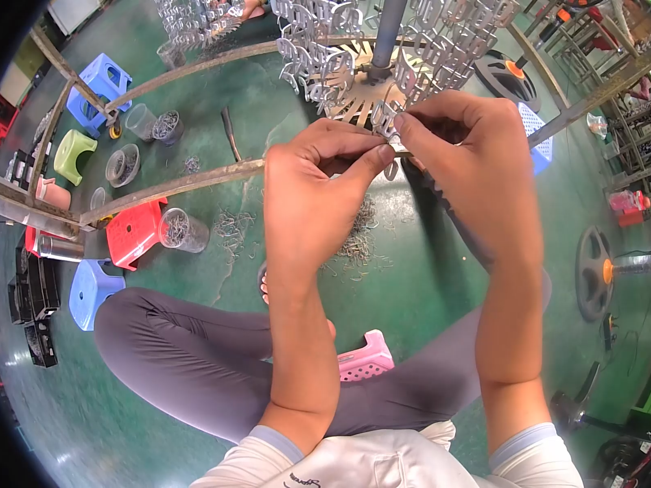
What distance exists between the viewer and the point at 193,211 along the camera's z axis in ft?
2.29

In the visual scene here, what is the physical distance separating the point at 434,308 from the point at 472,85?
0.96 m

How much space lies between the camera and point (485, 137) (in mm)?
115

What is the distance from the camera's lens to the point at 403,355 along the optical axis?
65.5 centimetres

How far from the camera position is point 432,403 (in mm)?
356

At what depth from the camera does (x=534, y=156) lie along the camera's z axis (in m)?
0.63

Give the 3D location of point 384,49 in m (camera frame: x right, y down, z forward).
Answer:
(0.068, -0.253, 0.245)

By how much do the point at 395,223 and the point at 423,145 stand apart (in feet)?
1.91

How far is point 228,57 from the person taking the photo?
0.61 meters

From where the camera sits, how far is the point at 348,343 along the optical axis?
2.164 ft

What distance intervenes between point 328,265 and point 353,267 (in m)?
0.07

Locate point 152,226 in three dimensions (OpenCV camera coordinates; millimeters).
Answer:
(-505, -47, 599)

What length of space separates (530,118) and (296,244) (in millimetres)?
1026

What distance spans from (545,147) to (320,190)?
0.99m

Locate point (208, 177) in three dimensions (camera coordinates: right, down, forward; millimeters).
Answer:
(-290, -159, 552)

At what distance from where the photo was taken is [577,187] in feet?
2.59

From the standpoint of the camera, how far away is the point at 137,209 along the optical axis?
58.9 cm

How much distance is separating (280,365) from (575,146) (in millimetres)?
1676
